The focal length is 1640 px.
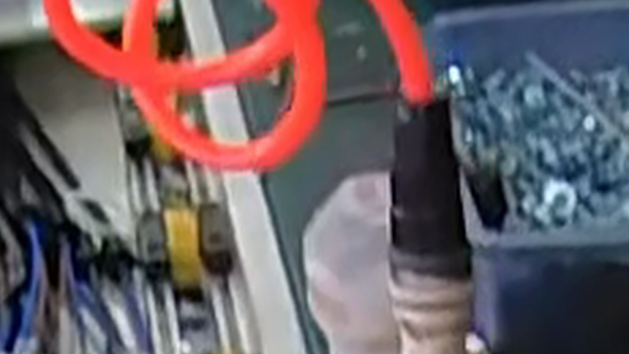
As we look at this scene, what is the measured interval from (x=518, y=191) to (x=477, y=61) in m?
0.110

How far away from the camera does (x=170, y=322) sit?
901mm

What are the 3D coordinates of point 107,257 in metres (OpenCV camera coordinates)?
(-0.125, 0.048, 1.000)

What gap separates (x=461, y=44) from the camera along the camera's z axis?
2.915 feet

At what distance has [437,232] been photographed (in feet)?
1.678

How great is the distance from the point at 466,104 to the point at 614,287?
0.169 metres

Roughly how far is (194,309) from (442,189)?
41.3 centimetres

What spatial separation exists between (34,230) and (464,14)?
0.283m

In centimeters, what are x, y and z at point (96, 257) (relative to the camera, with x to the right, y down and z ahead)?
(-13.2, 4.9, 100.3)

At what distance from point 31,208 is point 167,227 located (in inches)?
4.42

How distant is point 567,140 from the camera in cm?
86.0

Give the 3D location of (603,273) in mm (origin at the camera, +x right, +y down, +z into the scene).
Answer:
(129, 43, 735)

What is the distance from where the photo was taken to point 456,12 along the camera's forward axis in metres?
0.904

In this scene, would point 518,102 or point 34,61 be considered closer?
point 518,102

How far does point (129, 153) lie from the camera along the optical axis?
1.045 m

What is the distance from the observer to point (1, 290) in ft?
3.024

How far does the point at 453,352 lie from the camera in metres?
0.524

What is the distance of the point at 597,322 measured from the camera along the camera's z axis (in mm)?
747

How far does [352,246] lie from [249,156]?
255mm
